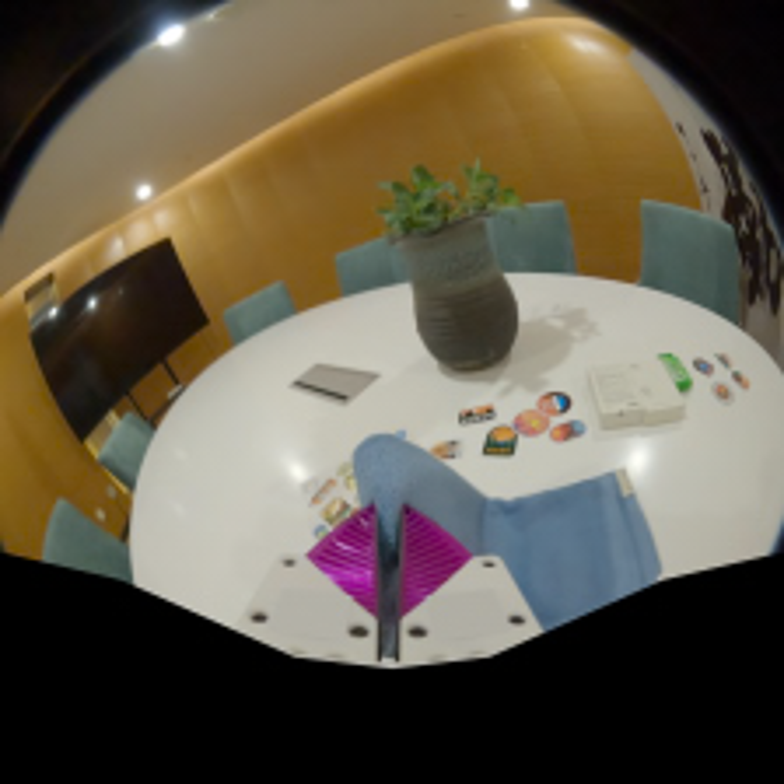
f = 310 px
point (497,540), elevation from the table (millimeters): 33
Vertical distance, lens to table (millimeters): 325
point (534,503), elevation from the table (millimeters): 26
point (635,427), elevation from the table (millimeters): 0
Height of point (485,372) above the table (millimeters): 0
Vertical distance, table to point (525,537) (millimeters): 23
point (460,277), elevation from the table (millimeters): 194
